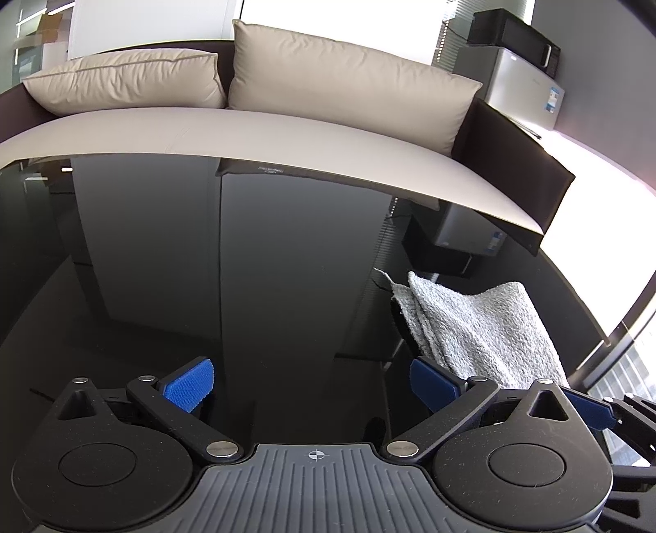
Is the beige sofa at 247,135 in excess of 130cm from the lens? Nope.
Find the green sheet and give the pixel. I don't see any green sheet in this image.
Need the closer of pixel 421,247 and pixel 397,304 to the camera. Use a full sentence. Between pixel 397,304 and pixel 421,247, the nearer to the camera turns out to be pixel 397,304.
